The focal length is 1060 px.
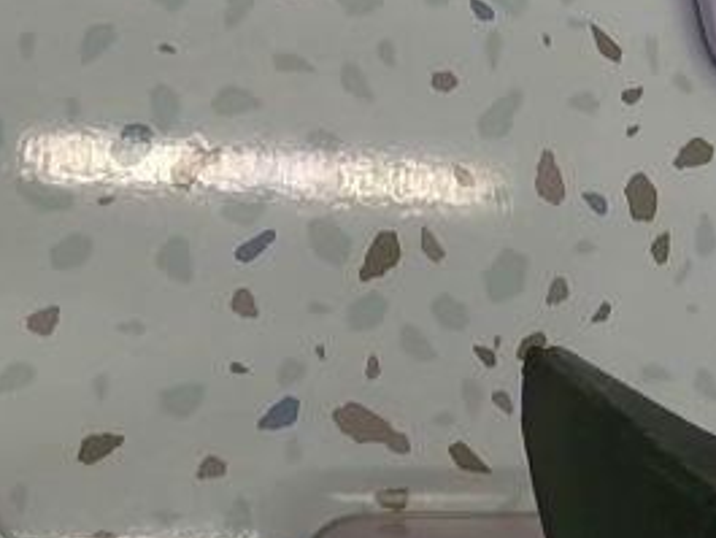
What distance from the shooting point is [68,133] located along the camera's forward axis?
0.336m

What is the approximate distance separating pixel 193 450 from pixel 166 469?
0.011 metres

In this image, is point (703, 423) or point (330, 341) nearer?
point (330, 341)

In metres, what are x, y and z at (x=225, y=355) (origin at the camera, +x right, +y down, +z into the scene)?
(-0.045, 0.029, 0.355)

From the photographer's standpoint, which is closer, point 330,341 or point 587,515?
point 587,515

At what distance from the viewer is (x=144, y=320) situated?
345mm

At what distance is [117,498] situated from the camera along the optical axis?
0.342 metres

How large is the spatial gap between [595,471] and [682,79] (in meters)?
0.333

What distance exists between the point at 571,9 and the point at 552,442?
0.299 metres

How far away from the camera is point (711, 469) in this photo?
0.330ft

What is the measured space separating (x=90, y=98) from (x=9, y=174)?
0.036m

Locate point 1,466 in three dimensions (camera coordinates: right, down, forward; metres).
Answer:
(-0.113, 0.062, 0.328)

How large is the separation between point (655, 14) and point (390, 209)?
0.453 feet

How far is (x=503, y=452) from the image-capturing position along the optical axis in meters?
0.393

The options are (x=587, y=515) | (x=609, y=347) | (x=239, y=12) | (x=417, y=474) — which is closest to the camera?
(x=587, y=515)

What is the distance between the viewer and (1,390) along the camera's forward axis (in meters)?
0.328

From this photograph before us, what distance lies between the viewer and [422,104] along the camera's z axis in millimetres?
382

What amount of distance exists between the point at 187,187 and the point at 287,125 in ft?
0.137

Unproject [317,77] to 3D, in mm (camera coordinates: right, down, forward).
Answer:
(-15, -68, 367)

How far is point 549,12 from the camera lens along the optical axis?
0.401 metres

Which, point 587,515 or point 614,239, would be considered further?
point 614,239

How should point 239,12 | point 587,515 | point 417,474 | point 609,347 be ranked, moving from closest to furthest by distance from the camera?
point 587,515, point 239,12, point 417,474, point 609,347

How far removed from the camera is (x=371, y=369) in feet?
1.228
